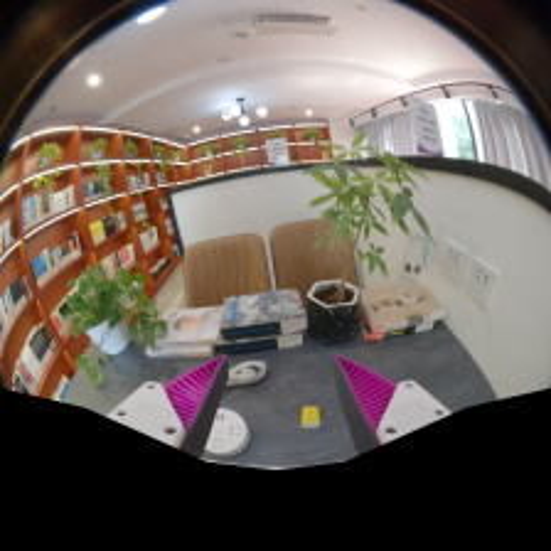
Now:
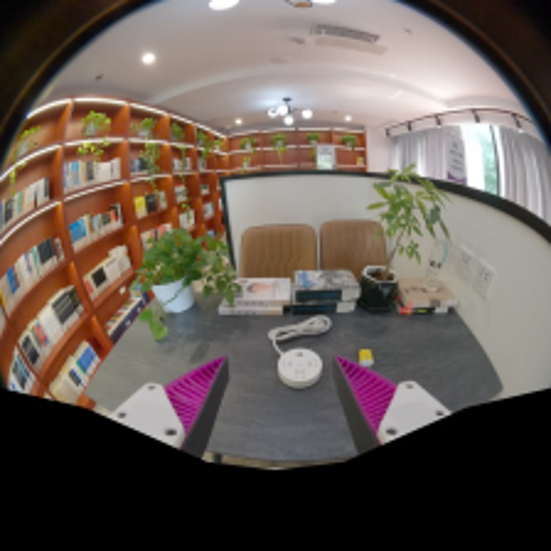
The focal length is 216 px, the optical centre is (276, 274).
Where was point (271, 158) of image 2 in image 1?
[233, 163]
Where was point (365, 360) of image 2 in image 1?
[308, 422]
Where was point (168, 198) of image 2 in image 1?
[126, 218]
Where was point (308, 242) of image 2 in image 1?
[256, 253]
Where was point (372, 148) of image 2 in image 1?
[337, 141]
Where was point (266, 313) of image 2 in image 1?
[194, 355]
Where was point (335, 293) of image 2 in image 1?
[272, 327]
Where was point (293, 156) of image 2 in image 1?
[256, 158]
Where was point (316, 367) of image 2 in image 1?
[238, 436]
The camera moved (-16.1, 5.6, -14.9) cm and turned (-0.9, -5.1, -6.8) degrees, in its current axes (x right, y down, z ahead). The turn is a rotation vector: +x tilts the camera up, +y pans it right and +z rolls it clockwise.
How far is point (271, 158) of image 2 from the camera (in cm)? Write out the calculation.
Match in image 1: (233, 163)
Lens distortion: too large to triangulate
Depth ≈ 437.9 cm
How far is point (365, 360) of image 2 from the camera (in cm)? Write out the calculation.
Match in image 1: (308, 422)
Lens distortion: too large to triangulate
Depth ≈ 45.4 cm
